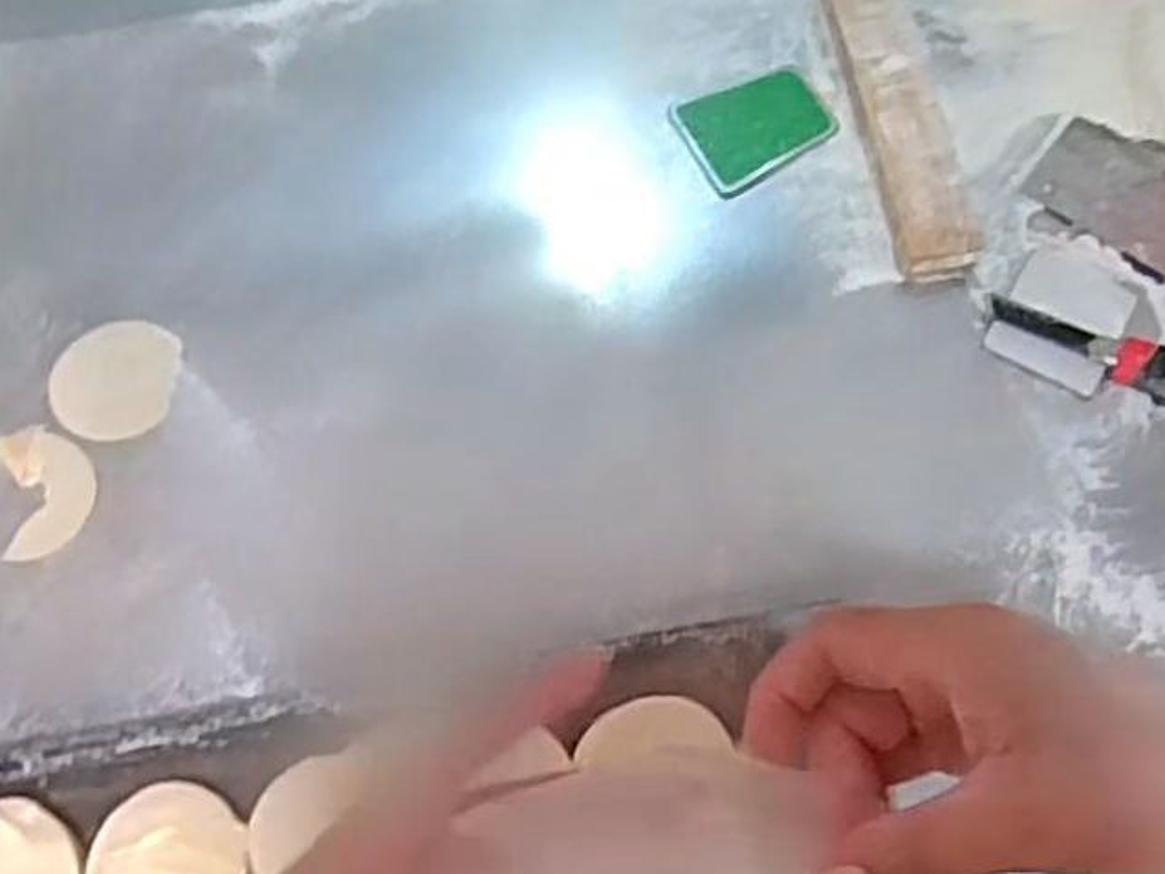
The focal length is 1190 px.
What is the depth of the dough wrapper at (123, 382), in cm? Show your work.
Endpoints: (48, 381), (178, 381)
Actual span ≈ 8.6 cm
Span in the image = 178 - 48 = 130 px
Distance = focal length * actual span / span in the image = 1190 * 8.6 / 130 = 78.7 cm
